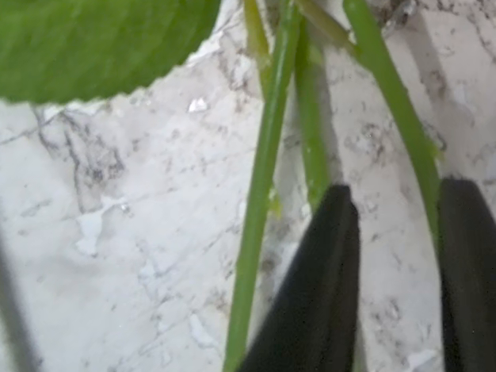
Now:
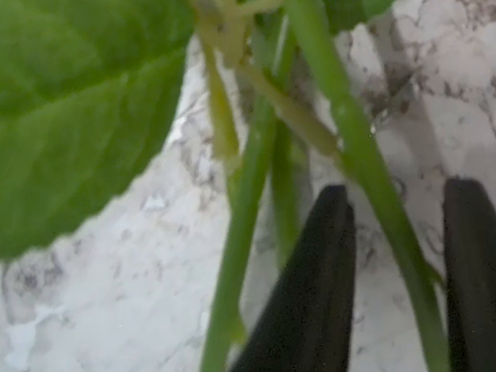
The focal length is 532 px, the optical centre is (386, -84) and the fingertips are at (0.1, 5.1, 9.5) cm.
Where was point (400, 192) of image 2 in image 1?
[406, 86]
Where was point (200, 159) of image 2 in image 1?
[235, 68]
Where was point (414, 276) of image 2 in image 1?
[419, 159]
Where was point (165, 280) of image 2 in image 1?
[208, 174]
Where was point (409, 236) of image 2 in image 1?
[414, 120]
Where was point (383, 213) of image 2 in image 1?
[392, 103]
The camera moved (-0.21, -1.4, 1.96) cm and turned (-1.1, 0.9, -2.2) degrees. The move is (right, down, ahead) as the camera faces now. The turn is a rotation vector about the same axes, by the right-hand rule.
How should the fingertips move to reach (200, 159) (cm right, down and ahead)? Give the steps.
Same point in image 1: (235, 68)
Lens distortion: small
With the camera's turn undone = (235, 68) rotated by (1.1, -0.9, 2.2) degrees = (221, 52)
Parallax in y = 52 - 159 = -107 px
Pixels from centre = 52 - (-84) = 136 px
Depth = (focal length * move down - pixels from centre * move ahead) / parallax = (532 * (-1.4) - 136 * 1.96) / (-107) = (-744.8 - 266.56) / (-107) = -1011.36 / (-107) = 9.5 cm
Right of the camera: about -3.3 cm
Down from the camera: about 4.0 cm
From the fingertips = (right, down, depth) - fingertips = (-3.3, 4.0, 9.5) - (0.1, 5.1, 9.5) = (-3.4, -1.1, 0.0) cm
Between the fingers? maybe
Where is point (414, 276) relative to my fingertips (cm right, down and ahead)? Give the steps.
Same point in image 1: (419, 159)
Lens distortion: small
With the camera's turn undone = (419, 159) rotated by (1.1, -0.9, 2.2) degrees = (401, 148)
Parallax in y = 148 - 276 = -128 px
Pixels from centre = 148 - (-84) = 232 px
Depth = (focal length * move down - pixels from centre * move ahead) / parallax = (532 * (-1.4) - 232 * 1.96) / (-128) = (-744.8 - 454.72) / (-128) = -1199.52 / (-128) = 9.4 cm
Right of the camera: about 0.5 cm
Down from the camera: about 5.9 cm
From the fingertips = (right, down, depth) - fingertips = (0.5, 5.9, 9.4) - (0.1, 5.1, 9.5) = (0.4, 0.8, -0.1) cm
Between the fingers? yes
